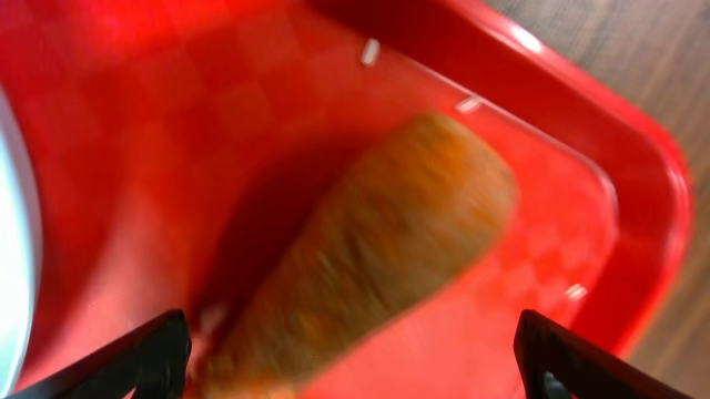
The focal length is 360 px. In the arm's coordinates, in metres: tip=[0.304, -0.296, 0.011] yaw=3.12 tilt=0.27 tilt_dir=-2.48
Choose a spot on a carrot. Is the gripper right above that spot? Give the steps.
Carrot: pixel (407, 220)
Going straight down, the gripper lands at: (351, 327)
Error right in the picture ≈ 0.007 m
Error up in the picture ≈ 0.037 m
Picture right, in the arm's axes = (cos(yaw), sin(yaw)) = (cos(3.12), sin(3.12)) = (-1.000, 0.022)
Picture up, in the arm's axes = (-sin(yaw), cos(yaw)) = (-0.022, -1.000)
Move = error right × picture right + error up × picture up = 0.007 × (-1.000, 0.022) + 0.037 × (-0.022, -1.000) = (-0.008, -0.037) m
Goal = tip + move = (0.304, -0.296) + (-0.008, -0.037) = (0.296, -0.333) m
Distance to move = √((-0.008)² + (-0.037)²) = 0.038 m
Lined up (within 0.02 m)? 0.038 ≥ 0.02, so no
